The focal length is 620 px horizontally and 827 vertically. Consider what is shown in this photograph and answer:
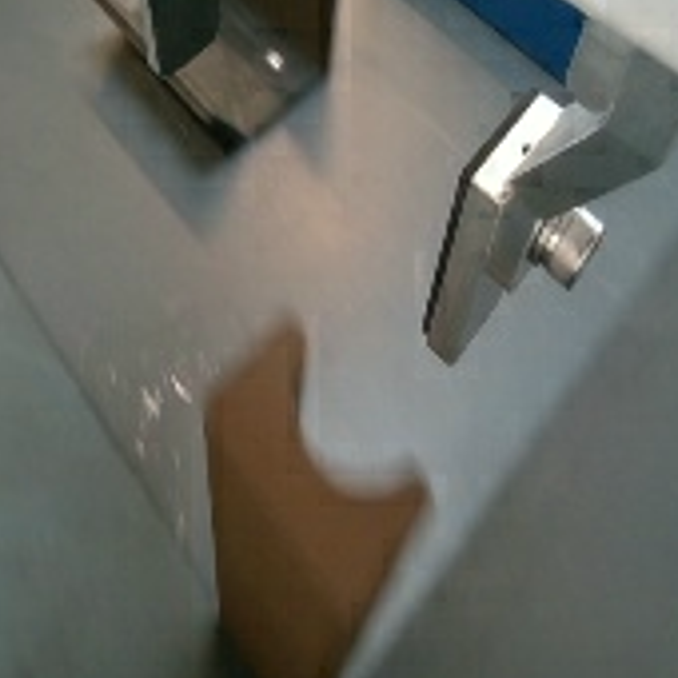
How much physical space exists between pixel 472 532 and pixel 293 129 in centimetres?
21.1

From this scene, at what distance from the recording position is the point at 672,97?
0.262ft

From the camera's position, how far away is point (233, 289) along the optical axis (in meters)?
0.333

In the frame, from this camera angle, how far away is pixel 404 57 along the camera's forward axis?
0.427 m

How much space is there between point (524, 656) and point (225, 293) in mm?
191

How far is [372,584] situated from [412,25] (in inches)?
14.92

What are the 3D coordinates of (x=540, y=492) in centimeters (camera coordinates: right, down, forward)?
(8.6, 4.9, 28.2)

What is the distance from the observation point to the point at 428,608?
0.266 metres

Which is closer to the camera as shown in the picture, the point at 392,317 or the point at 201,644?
the point at 201,644

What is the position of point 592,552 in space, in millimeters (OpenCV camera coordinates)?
(94, 59, 246)

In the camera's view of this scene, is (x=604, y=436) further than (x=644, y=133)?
Yes

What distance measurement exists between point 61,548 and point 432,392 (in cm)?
18.4

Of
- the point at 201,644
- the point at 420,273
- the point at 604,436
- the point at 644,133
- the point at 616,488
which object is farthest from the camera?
the point at 420,273

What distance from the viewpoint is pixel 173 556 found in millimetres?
259

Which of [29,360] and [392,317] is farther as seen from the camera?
[392,317]

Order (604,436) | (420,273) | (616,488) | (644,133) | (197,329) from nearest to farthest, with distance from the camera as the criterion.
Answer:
1. (644,133)
2. (616,488)
3. (604,436)
4. (197,329)
5. (420,273)

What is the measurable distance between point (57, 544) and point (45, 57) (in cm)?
27.3

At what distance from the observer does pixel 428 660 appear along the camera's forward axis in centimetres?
24.7

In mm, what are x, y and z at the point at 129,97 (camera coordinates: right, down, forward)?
(-134, -116, 382)

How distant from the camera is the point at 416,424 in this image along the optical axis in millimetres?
315

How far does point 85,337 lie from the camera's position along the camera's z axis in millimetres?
310

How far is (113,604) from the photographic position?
223 mm

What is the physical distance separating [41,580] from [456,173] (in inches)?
11.25
